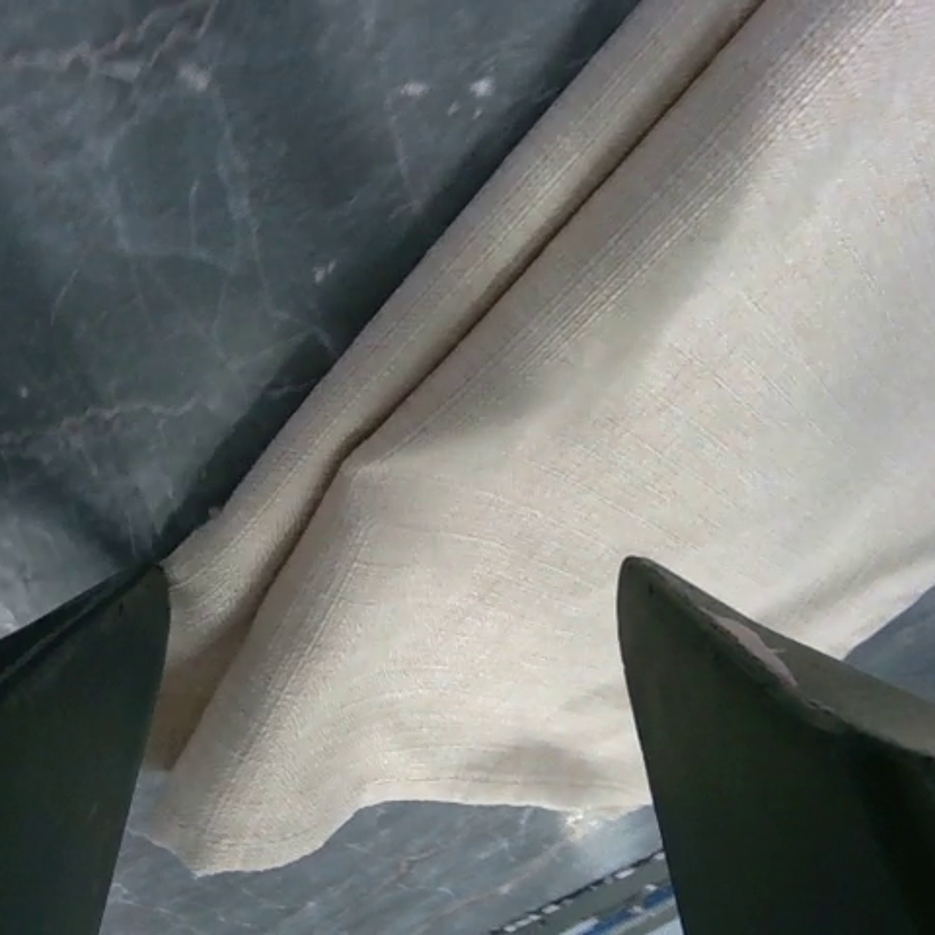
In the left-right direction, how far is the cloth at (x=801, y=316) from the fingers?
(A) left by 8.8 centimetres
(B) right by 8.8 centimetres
B
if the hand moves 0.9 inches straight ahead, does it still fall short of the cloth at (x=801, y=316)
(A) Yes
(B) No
A
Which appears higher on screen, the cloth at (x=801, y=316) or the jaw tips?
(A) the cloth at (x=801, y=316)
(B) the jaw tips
A
